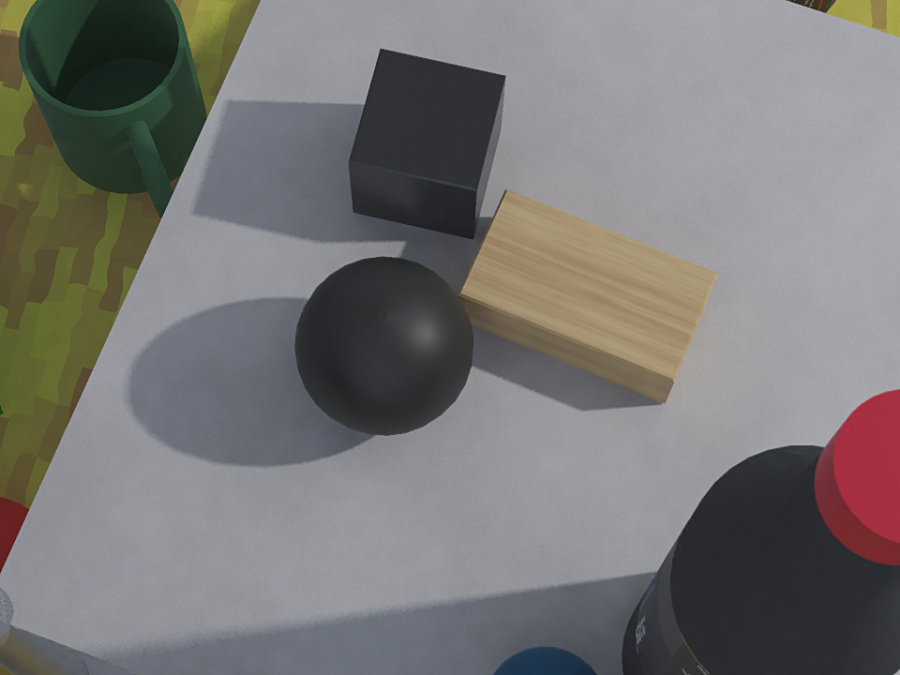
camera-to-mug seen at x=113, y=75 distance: 35.8 inches.
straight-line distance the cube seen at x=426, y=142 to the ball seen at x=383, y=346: 2.9 inches.
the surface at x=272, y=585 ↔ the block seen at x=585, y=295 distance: 5.2 inches.
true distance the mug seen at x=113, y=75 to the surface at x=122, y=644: 16.9 inches.
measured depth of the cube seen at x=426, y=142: 22.1 inches.
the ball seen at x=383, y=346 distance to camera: 20.7 inches.
